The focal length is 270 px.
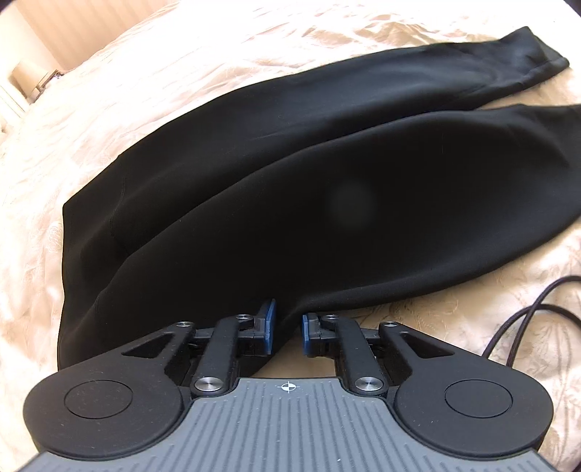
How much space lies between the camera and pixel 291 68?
0.279 meters

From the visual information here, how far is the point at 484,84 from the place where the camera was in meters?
0.182

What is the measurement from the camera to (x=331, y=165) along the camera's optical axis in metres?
0.153

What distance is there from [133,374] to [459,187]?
7.58 inches

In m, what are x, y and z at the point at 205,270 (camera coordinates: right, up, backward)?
(-0.050, -0.017, -0.158)

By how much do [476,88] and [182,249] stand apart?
0.293 metres

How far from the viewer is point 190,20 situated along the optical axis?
22.73 inches

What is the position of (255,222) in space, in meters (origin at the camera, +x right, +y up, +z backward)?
(-0.018, 0.012, -0.153)

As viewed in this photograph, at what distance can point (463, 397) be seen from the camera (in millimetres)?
50

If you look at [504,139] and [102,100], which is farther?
[102,100]

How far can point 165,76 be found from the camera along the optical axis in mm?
366

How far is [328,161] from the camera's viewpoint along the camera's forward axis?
15.3 cm

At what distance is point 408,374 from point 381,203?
0.353ft

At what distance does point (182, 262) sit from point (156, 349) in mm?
85

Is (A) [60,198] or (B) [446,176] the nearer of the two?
(B) [446,176]

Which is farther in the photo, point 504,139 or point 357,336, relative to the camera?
point 504,139

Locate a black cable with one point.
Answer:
(530, 312)

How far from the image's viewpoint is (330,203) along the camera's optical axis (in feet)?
0.502

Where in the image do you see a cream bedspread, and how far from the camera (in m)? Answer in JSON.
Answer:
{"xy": [108, 108], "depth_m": 0.393}
